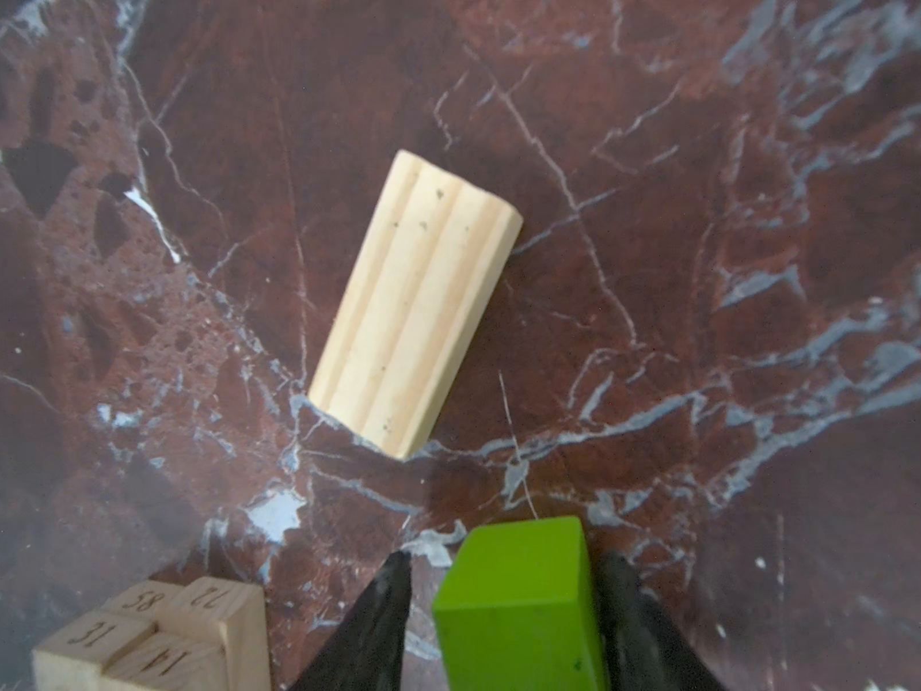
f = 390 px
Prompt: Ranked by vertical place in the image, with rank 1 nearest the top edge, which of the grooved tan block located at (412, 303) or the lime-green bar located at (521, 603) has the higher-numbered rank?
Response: the lime-green bar

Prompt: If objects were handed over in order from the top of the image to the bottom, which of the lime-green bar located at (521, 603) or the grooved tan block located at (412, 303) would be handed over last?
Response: the lime-green bar

